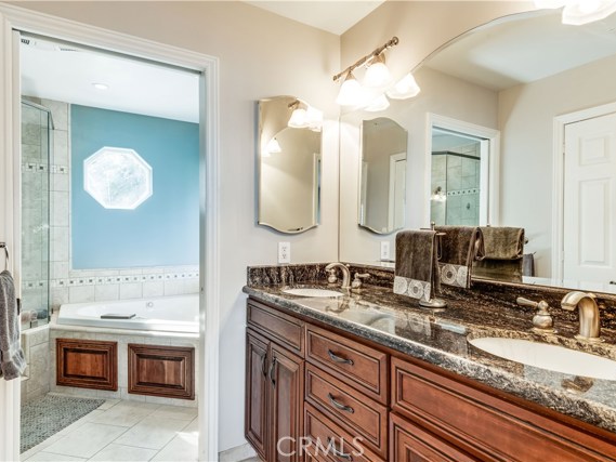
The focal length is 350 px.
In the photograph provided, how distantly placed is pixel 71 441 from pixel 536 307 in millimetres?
2549

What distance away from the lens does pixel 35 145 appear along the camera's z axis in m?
2.64

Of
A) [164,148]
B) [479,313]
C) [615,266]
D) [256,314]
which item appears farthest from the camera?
[164,148]

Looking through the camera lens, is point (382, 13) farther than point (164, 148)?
No

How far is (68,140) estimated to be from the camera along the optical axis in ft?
10.6

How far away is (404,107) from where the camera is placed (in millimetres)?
1885

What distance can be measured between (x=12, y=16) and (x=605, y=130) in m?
2.21

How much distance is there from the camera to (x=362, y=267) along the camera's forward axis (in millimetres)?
2091

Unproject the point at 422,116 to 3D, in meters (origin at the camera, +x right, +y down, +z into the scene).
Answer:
(0.59, -0.59, 1.79)

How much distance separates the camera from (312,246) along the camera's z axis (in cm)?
218

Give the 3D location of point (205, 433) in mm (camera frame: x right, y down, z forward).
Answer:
(-527, 1036, 1782)

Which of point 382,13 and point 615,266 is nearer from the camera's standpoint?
point 615,266

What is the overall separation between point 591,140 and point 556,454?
0.98 meters

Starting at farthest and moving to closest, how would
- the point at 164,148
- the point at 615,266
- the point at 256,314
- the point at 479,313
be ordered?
the point at 164,148 > the point at 256,314 > the point at 479,313 > the point at 615,266

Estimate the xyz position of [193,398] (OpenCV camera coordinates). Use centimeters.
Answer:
(-82, 120, 249)

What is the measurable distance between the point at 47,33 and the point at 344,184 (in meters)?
1.64

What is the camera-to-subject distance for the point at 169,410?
8.09 ft

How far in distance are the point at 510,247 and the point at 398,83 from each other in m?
1.00

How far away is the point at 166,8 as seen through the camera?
169cm

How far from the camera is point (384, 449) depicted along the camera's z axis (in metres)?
1.03

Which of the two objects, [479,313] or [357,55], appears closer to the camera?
[479,313]

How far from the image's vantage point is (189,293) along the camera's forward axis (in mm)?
3790

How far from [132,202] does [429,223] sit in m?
3.03
